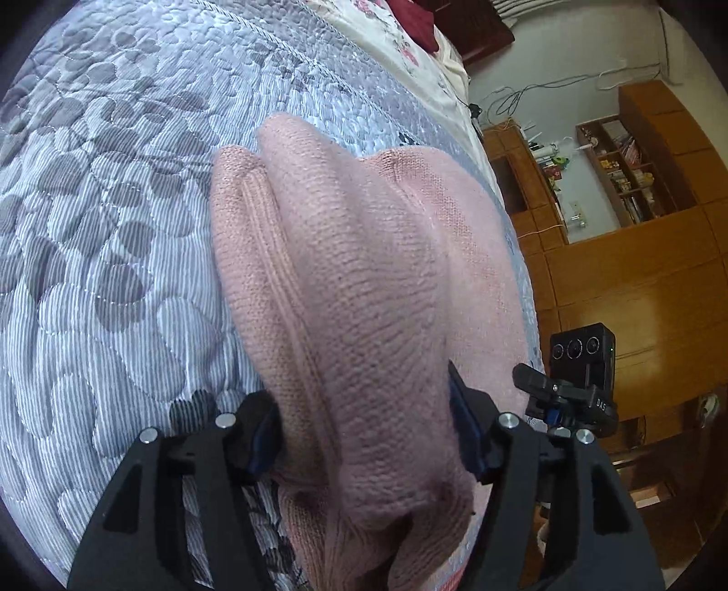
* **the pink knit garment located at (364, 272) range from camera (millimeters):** 81
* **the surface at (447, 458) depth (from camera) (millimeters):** 89
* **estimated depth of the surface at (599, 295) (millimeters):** 1249
